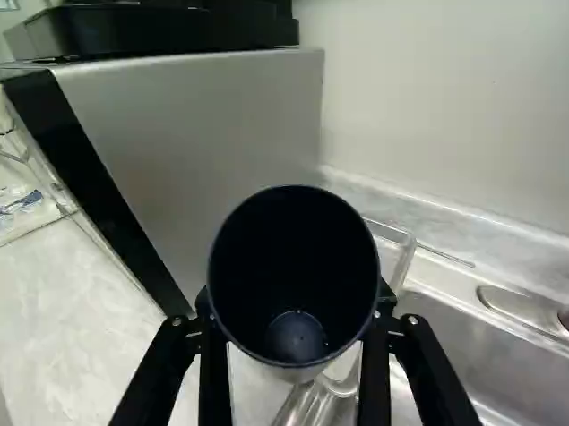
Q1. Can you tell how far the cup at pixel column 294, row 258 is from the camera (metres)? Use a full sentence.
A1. The depth of the cup at pixel column 294, row 258 is 0.168 m.

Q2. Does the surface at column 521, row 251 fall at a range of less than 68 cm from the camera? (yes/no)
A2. yes

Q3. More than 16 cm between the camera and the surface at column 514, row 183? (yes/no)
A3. yes

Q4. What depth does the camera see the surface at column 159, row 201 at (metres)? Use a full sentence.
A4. The depth of the surface at column 159, row 201 is 0.212 m.

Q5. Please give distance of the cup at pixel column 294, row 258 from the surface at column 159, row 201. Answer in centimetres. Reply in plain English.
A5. Straight-line distance, the cup at pixel column 294, row 258 to the surface at column 159, row 201: 14.4 cm.

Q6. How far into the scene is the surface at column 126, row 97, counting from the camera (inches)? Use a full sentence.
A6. The camera is separated from the surface at column 126, row 97 by 6.5 in.

